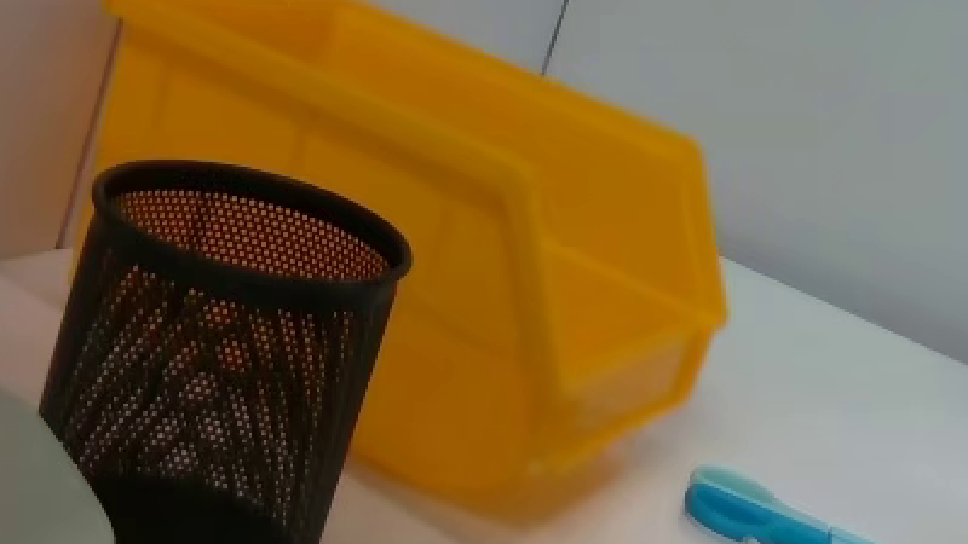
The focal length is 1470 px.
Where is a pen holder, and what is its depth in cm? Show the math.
Pixel: (219, 392)
Edges: (46, 374), (349, 449)
Apparent size = √((349 − 46)² + (449 − 374)²) = 312 px
True size ≈ 7.8 cm
Distance = focal length × true size / apparent size = 1470 × 7.8 / 312 = 36.8 cm
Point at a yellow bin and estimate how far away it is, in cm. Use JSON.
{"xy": [470, 223], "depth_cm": 46.6}
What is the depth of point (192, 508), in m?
0.36
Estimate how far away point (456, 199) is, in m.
0.47
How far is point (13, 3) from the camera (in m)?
0.53
